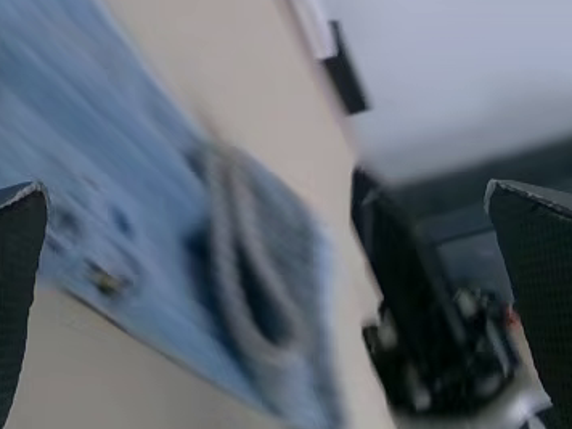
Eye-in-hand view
**Compute the norm of the vector from the spot at (267, 265) to the spot at (158, 171). Report lengths in cm. Format: JSON**
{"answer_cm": 6.4}

**How far is the spot at (158, 171) from me, looking through this camera in cm? Format: JSON**
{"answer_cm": 22.4}

**How far does the spot at (156, 148) lie from the point of view of this shot in cm? Format: JSON**
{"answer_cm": 22.8}

**From where this photo was taken, how far away is the spot at (267, 265) in cm? Format: JSON**
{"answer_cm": 26.2}

**does the spot at (228, 201) sit closer to the lens than the spot at (126, 92) does
Format: JSON**
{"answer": false}

**Between the spot at (265, 362) and the spot at (138, 85), how far is it in cm? Format: JSON**
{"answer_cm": 11.5}

**Please determine how far apart the spot at (126, 92) and the spot at (228, 201) are. Report lengths in cm. Format: JSON**
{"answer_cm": 7.1}

